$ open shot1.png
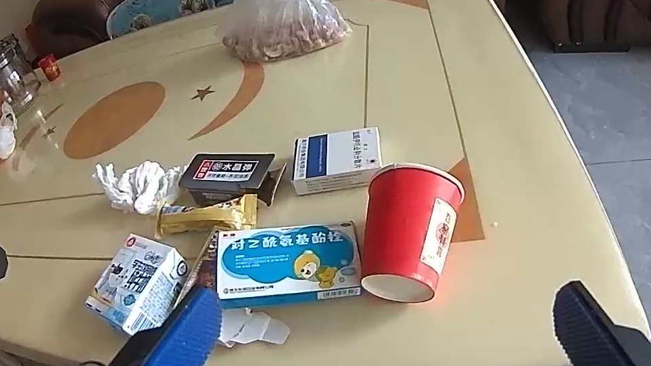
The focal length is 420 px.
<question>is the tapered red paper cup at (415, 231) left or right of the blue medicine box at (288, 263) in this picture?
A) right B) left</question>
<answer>A)</answer>
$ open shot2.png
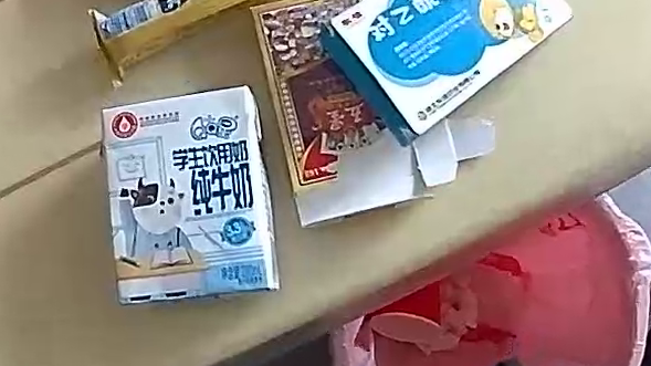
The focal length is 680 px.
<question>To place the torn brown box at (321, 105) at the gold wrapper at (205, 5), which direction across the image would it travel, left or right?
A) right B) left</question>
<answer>B)</answer>
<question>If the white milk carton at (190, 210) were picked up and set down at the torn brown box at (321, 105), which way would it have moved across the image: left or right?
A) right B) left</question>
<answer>A)</answer>
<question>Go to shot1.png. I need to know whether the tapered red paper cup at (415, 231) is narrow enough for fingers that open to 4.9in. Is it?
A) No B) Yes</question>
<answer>B)</answer>
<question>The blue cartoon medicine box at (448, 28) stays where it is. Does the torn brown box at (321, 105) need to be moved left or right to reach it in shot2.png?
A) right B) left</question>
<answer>A)</answer>
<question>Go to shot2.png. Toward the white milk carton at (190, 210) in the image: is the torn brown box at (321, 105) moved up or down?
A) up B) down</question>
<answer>B)</answer>
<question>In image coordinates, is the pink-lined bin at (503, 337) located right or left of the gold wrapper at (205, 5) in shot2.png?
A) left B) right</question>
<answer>B)</answer>
